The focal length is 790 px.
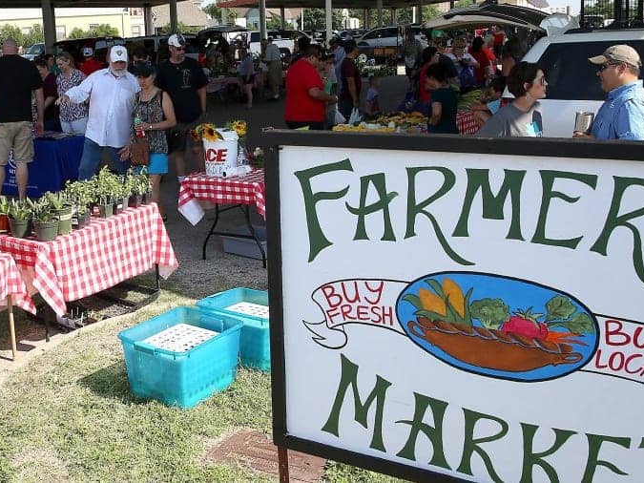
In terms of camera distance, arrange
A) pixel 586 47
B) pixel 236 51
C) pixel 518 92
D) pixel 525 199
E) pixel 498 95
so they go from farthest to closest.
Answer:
pixel 236 51
pixel 498 95
pixel 586 47
pixel 518 92
pixel 525 199

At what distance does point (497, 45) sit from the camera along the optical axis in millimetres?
24288

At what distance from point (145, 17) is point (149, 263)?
41607mm

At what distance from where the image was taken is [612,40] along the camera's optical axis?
678 cm

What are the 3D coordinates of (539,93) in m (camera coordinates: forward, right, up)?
(4.91, 1.37, 0.94)

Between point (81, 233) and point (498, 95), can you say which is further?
point (498, 95)

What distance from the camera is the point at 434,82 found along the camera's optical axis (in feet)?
23.7

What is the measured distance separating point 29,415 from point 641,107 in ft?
12.7

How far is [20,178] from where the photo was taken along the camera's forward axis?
8891 millimetres

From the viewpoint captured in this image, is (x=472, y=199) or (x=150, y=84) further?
(x=150, y=84)

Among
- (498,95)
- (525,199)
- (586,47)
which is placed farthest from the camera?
(498,95)

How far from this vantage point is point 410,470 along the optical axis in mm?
2286

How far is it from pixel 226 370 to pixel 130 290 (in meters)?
2.14

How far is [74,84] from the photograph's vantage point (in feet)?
33.4

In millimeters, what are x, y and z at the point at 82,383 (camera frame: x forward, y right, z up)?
(4723, -1426, -844)

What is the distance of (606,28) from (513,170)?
6.33m

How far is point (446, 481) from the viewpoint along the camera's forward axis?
2.23 m

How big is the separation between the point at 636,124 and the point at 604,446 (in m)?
3.00

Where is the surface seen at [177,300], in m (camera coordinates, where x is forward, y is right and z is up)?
(6.13, -1.12, -0.46)

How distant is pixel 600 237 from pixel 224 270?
5179 mm

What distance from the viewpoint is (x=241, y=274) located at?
6.71m

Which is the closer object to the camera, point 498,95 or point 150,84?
point 150,84

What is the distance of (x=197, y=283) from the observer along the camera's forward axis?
6.53 m
